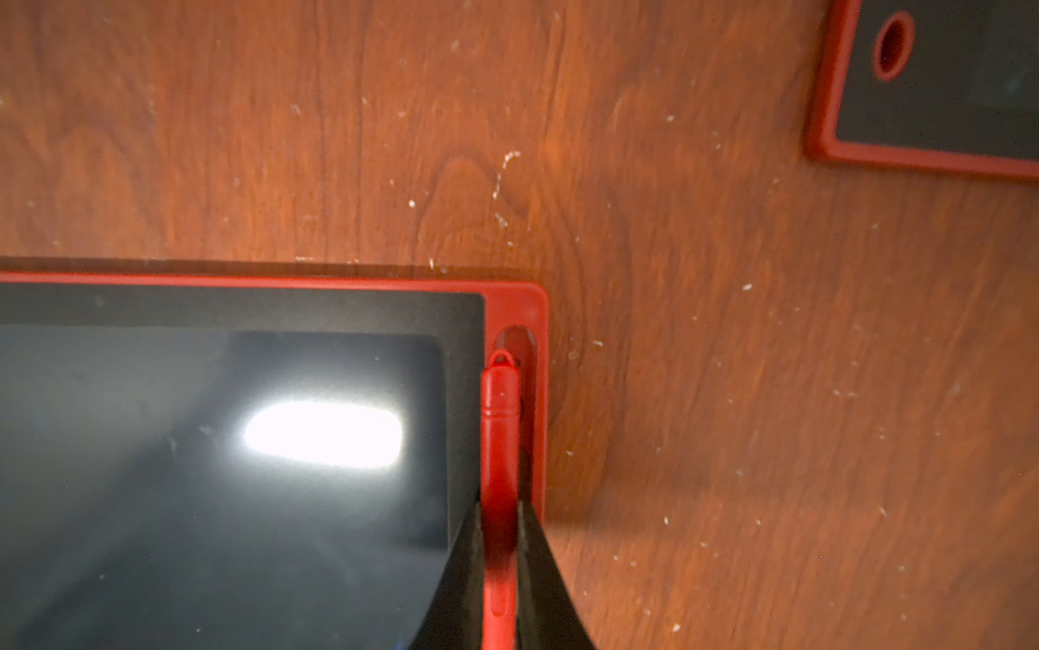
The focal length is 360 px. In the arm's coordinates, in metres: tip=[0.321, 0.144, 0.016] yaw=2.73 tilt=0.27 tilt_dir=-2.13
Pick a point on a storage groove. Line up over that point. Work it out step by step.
Storage groove: at (520, 343)
Spot straight below the gripper: (506, 516)
Offset right in the image: about 0.002 m
Offset up in the image: about 0.047 m
Image right, in the arm's axes = (cos(yaw), sin(yaw)) = (cos(2.73), sin(2.73)) = (-0.916, 0.400)
Image up, in the arm's axes = (-sin(yaw), cos(yaw)) = (-0.400, -0.916)
Move = offset right * image right + offset up * image up = 0.002 * (-0.916, 0.400) + 0.047 * (-0.400, -0.916) = (-0.021, -0.042) m
Target = tip + move = (0.321, 0.144) + (-0.021, -0.042) = (0.300, 0.102) m
Length of the move = sqrt((-0.021)^2 + (-0.042)^2) = 0.047 m
Lined up before moving (within 0.02 m)? 0.047 >= 0.02, so no
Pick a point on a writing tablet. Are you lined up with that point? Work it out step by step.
Writing tablet: at (168, 478)
Spot straight below the gripper: (506, 516)
Offset right in the image: about -0.088 m
Offset up in the image: about 0.012 m
Image right, in the arm's axes = (cos(yaw), sin(yaw)) = (cos(2.73), sin(2.73)) = (-0.916, 0.400)
Image up, in the arm's axes = (-sin(yaw), cos(yaw)) = (-0.400, -0.916)
Move = offset right * image right + offset up * image up = -0.088 * (-0.916, 0.400) + 0.012 * (-0.400, -0.916) = (0.076, -0.046) m
Target = tip + move = (0.321, 0.144) + (0.076, -0.046) = (0.397, 0.098) m
Length of the move = sqrt(0.076^2 + (-0.046)^2) = 0.089 m
Lined up (within 0.02 m)? 0.089 >= 0.02, so no
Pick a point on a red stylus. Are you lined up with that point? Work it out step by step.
Red stylus: at (499, 439)
Spot straight below the gripper: (506, 516)
Offset right in the image: about -0.003 m
Offset up in the image: about 0.028 m
Image right, in the arm's axes = (cos(yaw), sin(yaw)) = (cos(2.73), sin(2.73)) = (-0.916, 0.400)
Image up, in the arm's axes = (-sin(yaw), cos(yaw)) = (-0.400, -0.916)
Move = offset right * image right + offset up * image up = -0.003 * (-0.916, 0.400) + 0.028 * (-0.400, -0.916) = (-0.008, -0.027) m
Target = tip + move = (0.321, 0.144) + (-0.008, -0.027) = (0.313, 0.117) m
Length of the move = sqrt((-0.008)^2 + (-0.027)^2) = 0.028 m
Lined up (within 0.02 m)? 0.028 >= 0.02, so no
